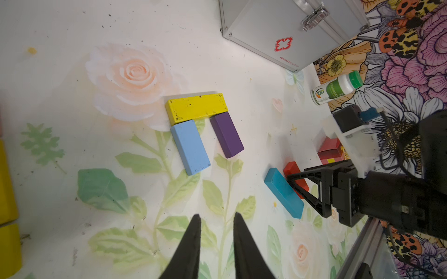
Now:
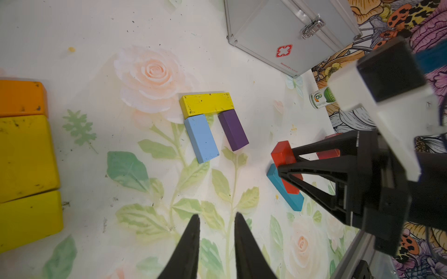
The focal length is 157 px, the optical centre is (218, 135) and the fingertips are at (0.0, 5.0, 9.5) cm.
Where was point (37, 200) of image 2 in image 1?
out of view
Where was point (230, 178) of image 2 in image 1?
[223, 189]
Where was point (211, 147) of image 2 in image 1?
[201, 157]
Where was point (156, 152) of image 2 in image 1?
[137, 166]
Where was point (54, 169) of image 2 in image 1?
[6, 198]
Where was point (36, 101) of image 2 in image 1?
out of view
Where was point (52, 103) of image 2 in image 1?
[7, 117]
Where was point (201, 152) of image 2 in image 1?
[189, 163]
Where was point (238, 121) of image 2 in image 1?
[232, 124]
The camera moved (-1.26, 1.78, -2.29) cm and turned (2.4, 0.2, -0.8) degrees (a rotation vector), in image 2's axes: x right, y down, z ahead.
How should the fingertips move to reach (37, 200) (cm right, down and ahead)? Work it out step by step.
Match in image 1: out of view, so can't triangulate
Estimated depth ≈ 11.7 cm
Right of the camera ≈ -13.6 cm
Down from the camera ≈ 4.6 cm
From the fingertips = (right, down, depth) − fingertips = (-13.6, 4.6, 11.7) − (0.0, 5.0, 9.5) = (-13.6, -0.4, 2.2) cm
Is that point where the fingertips would close? no
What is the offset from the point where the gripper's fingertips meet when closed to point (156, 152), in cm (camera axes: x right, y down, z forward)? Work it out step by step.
Match in image 1: (137, 166)
Lens distortion: small
Corrected for the turn = (137, 166) rotated by (-2.4, -0.2, 0.8) degrees = (135, 172)
Shift in x = 135 − 156 = -21 px
Pixels from centre = 135 − 218 = -83 px
Depth = (focal length × move right − pixels from centre × move ahead) / shift = (157 × (-1.26) − (-83) × (-2.29)) / (-21) = (-197.82 − 190.07) / (-21) = -387.89 / (-21) = 18.5 cm
Right of the camera = (x − centre x) × depth / focal length = (156 − 218) × 18.5 / 157 = -7.3 cm
Down from the camera = (y − centre y) × depth / focal length = (152 − 135) × 18.5 / 157 = 2.0 cm
From the fingertips = (right, down, depth) − fingertips = (-7.3, 2.0, 18.5) − (0.0, 5.0, 9.5) = (-7.3, -3.0, 9.0) cm
Is that point where the fingertips would close? no
